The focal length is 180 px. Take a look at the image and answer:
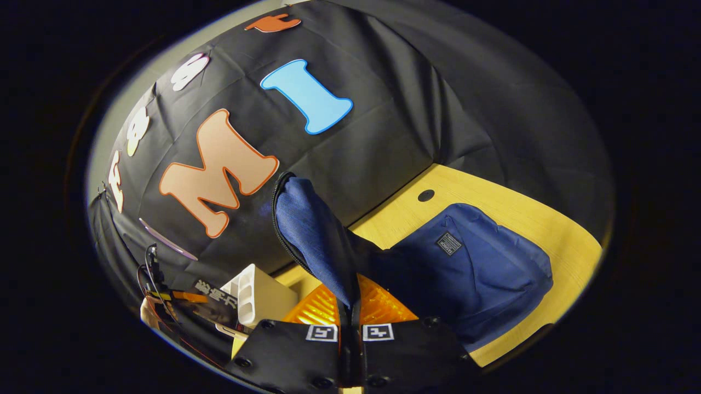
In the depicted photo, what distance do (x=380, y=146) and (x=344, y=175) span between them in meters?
0.15

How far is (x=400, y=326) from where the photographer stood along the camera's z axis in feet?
0.20

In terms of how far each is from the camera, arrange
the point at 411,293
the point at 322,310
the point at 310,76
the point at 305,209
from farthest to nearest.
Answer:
the point at 310,76
the point at 411,293
the point at 305,209
the point at 322,310

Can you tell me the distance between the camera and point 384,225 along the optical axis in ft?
1.72

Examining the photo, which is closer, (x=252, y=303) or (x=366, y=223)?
(x=252, y=303)

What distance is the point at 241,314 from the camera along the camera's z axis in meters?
0.30

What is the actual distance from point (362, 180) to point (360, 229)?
0.601 feet

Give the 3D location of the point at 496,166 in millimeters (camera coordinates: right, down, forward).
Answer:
(592, -164, 519)

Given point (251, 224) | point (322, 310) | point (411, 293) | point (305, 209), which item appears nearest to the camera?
point (322, 310)

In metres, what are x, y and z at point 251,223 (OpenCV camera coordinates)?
(-0.322, 0.080, 0.496)

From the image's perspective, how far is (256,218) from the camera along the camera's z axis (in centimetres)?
49.4

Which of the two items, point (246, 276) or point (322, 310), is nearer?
point (322, 310)

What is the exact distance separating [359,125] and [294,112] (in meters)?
0.19

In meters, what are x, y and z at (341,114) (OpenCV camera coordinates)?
(-0.027, -0.275, 0.433)

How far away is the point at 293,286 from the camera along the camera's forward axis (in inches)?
20.71

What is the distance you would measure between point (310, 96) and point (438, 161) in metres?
0.53

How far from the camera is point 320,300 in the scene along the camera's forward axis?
0.306 ft

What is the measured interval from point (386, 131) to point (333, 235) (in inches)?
18.71

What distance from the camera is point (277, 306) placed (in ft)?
1.17

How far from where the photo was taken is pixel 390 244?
445 millimetres

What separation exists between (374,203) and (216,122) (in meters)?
0.59

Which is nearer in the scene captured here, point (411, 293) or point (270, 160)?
point (411, 293)

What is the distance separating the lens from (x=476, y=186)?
15.64 inches
